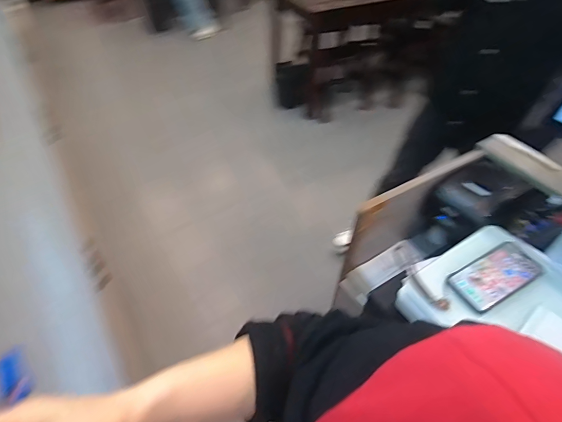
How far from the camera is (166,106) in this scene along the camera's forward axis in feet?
8.192

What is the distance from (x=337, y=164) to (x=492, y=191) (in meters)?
1.625

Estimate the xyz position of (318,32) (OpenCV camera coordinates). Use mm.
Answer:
(221, -1067, 2179)

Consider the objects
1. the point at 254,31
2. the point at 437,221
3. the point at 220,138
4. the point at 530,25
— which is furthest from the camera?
the point at 220,138

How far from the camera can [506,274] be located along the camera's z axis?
61.4 centimetres

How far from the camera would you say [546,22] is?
80.2cm

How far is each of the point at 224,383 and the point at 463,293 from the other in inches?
17.29

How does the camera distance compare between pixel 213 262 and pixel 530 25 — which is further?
pixel 213 262

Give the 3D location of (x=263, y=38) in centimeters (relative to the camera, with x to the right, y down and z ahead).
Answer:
(-11.7, -111.5, 235.9)

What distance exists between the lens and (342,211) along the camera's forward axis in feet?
7.833

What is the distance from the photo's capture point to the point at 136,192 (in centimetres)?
264.3

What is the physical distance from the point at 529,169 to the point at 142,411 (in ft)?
2.736

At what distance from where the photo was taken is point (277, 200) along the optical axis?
2.580 metres

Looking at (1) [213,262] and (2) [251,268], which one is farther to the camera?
(1) [213,262]

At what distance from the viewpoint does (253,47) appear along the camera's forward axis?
221.0cm

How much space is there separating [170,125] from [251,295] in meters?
1.310

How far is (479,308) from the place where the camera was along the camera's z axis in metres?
0.582

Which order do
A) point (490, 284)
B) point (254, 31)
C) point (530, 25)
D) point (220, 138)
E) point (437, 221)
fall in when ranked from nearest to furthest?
point (490, 284), point (437, 221), point (530, 25), point (254, 31), point (220, 138)

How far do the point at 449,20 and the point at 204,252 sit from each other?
83.55 inches

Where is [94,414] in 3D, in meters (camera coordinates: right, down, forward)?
(-0.132, 0.144, 0.258)

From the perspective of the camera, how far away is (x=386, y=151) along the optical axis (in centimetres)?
215.9

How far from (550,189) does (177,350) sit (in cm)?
140.2

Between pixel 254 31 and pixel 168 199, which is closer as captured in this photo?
pixel 254 31
